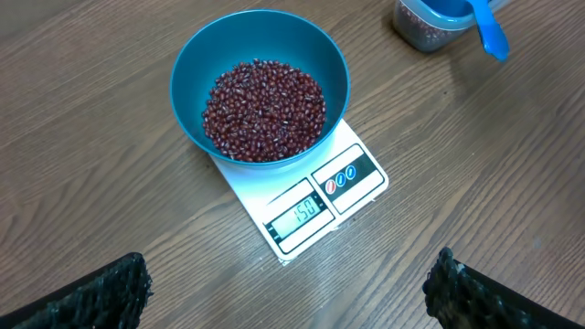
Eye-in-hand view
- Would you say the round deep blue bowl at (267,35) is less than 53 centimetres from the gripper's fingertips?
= Yes.
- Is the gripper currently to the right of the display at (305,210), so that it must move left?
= No.
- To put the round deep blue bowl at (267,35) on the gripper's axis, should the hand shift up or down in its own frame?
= up
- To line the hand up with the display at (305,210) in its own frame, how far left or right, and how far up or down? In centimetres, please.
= 1.3 right, then 11.3 down
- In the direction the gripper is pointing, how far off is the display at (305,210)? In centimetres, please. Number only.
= 19.7
